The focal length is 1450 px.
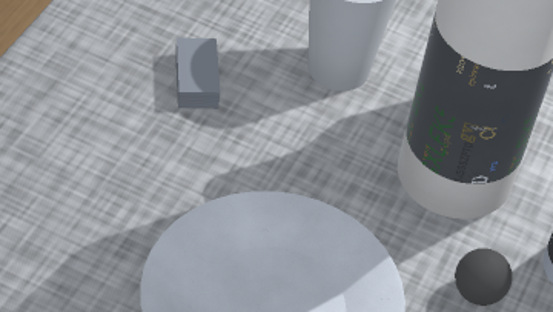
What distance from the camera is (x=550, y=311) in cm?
100.4

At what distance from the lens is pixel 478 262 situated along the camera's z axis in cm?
97.8

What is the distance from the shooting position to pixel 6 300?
3.174 feet

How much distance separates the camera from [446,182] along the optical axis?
1.02 metres

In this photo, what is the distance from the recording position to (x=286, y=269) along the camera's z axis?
1.00 meters

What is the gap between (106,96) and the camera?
1.10 metres

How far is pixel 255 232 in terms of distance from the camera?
1.01 metres

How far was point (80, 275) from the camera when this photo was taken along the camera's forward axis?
0.99 meters

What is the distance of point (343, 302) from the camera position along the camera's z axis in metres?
0.99
